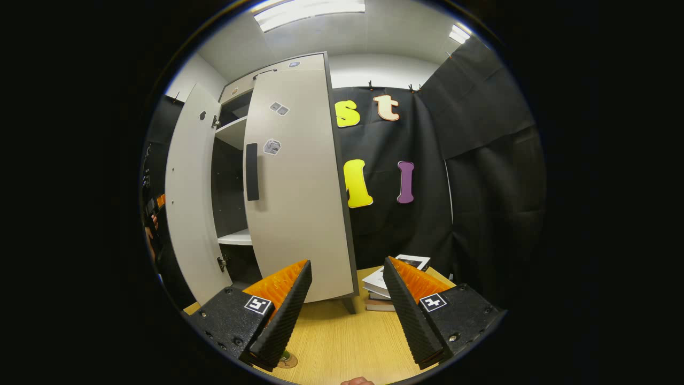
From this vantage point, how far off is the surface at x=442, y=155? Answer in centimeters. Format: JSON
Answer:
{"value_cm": 107.8}
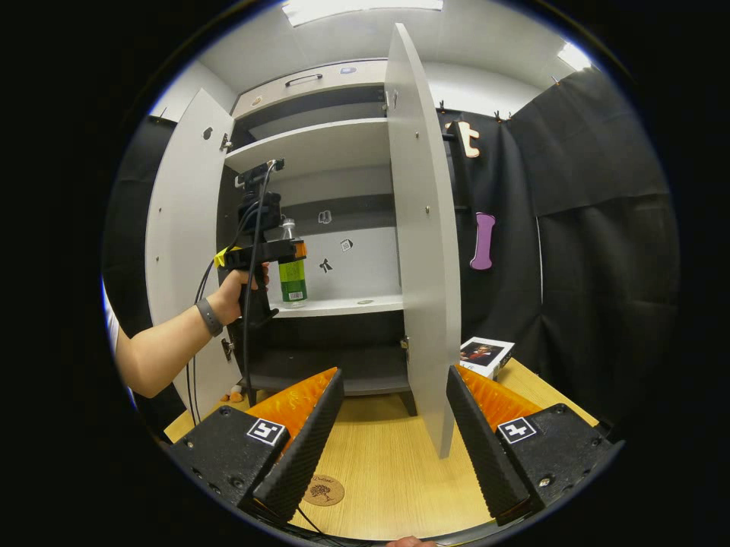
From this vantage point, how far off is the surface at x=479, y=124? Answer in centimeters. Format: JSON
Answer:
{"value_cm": 103.2}
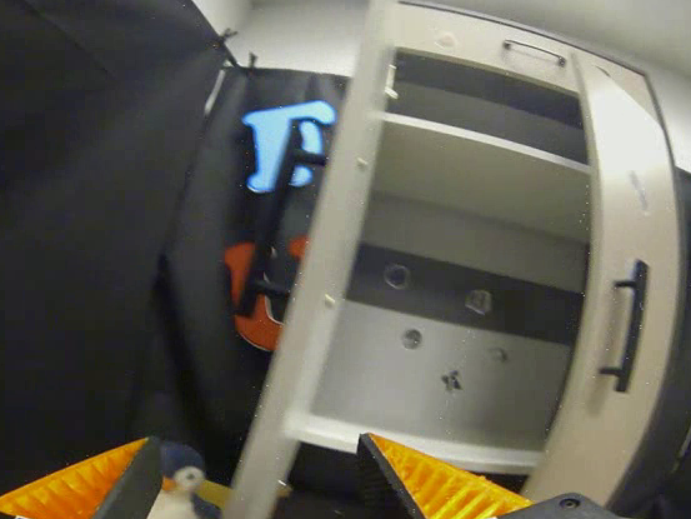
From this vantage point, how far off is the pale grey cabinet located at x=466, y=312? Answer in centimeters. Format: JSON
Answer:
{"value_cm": 68.3}
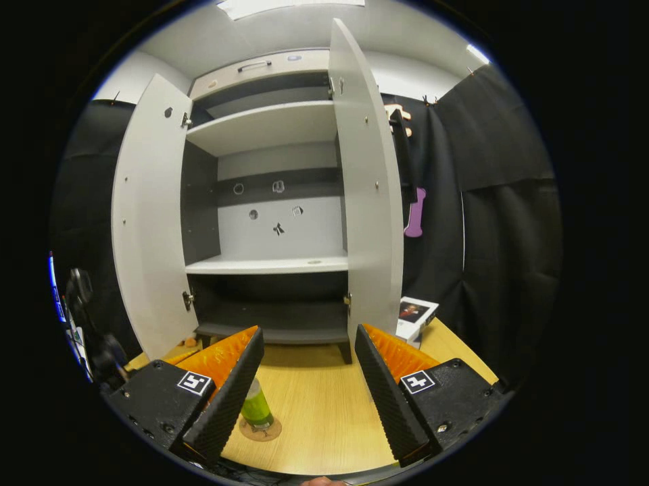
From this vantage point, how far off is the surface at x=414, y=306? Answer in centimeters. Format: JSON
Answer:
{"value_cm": 67.3}
